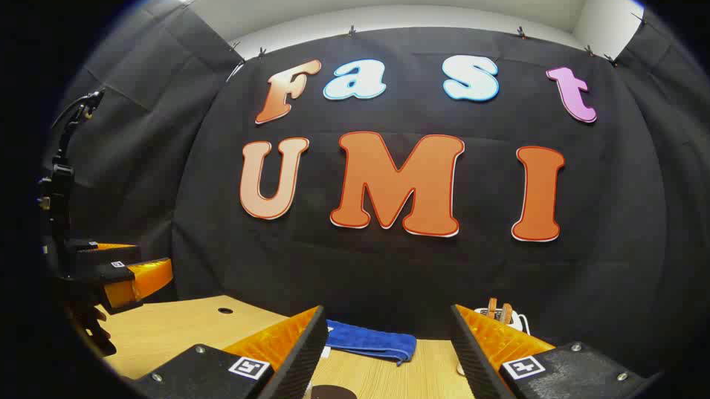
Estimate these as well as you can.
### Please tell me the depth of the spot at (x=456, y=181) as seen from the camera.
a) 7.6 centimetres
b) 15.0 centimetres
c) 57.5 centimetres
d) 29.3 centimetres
c

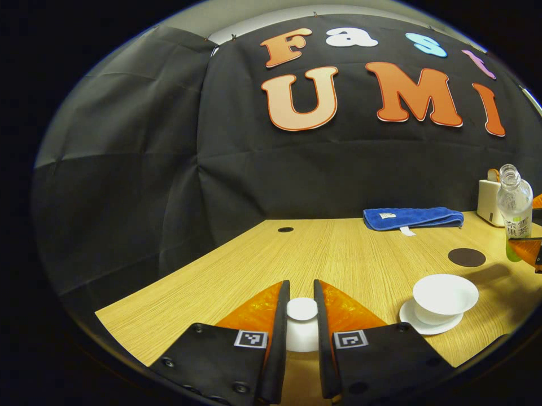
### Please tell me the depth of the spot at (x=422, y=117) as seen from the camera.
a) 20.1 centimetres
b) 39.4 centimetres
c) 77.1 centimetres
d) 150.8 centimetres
b

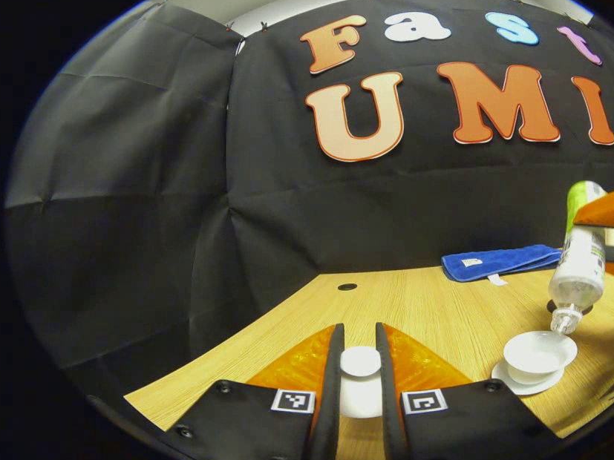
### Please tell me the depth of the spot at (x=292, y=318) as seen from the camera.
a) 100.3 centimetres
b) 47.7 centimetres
b

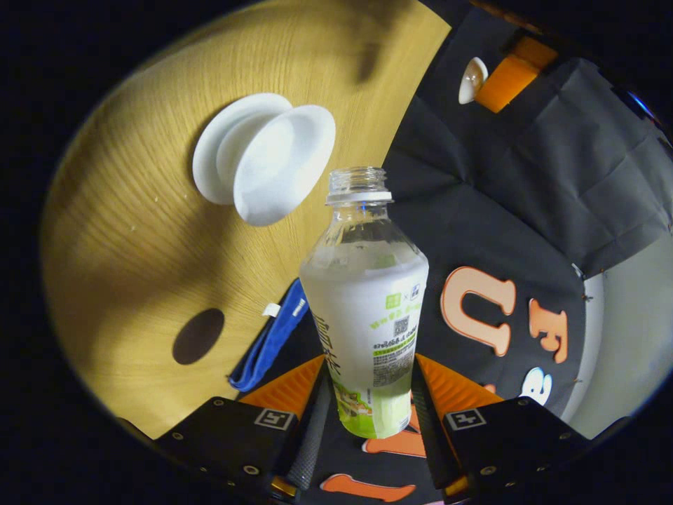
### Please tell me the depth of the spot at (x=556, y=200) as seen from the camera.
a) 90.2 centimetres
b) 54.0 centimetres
b

